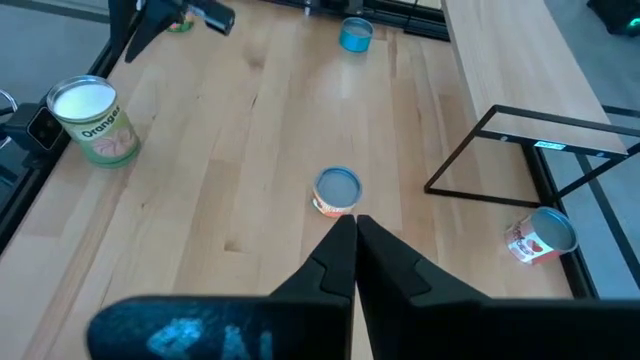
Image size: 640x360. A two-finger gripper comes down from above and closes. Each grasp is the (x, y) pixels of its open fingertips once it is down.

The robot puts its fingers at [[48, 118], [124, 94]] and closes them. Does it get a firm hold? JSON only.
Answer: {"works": true}

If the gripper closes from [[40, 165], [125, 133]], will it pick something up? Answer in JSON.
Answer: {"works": false, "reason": "slips"}

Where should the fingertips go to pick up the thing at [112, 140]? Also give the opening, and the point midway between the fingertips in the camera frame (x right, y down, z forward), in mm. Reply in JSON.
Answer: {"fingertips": [[51, 129], [129, 100]], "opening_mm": 90, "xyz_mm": [-275, -76, 388]}

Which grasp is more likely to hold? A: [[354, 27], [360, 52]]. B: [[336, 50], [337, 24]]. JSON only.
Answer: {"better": "A", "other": "slips"}

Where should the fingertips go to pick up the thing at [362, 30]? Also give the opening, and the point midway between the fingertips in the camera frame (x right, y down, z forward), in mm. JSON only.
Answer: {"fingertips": [[334, 33], [373, 45]], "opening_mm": 83, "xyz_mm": [75, -278, 651]}

